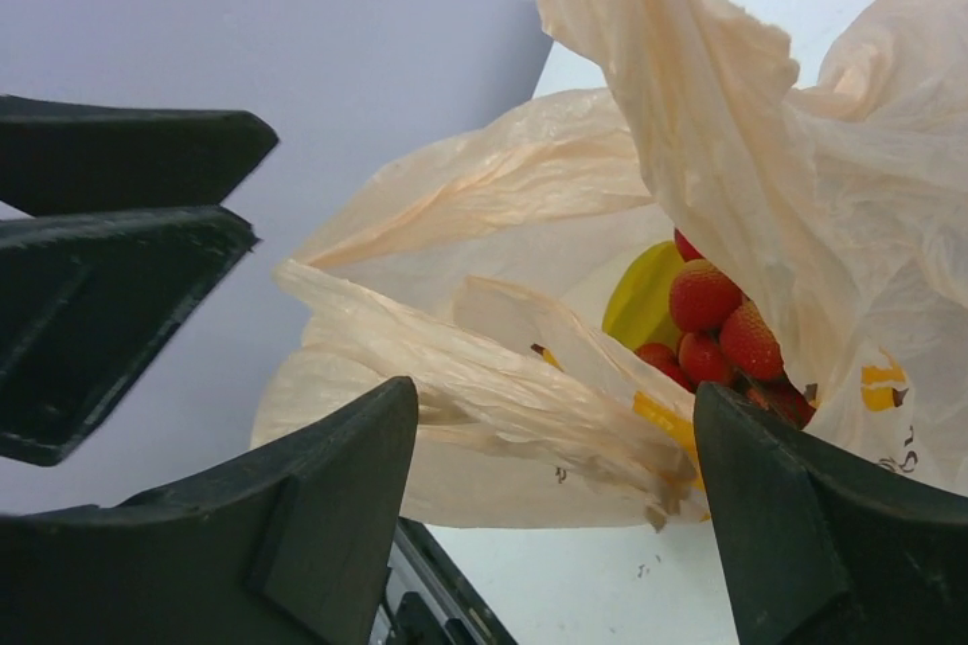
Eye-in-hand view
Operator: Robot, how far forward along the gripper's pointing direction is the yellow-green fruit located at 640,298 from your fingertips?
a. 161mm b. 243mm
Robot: a. 161mm
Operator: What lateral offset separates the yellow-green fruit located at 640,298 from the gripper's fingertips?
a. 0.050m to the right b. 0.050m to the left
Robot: a. 0.050m to the right
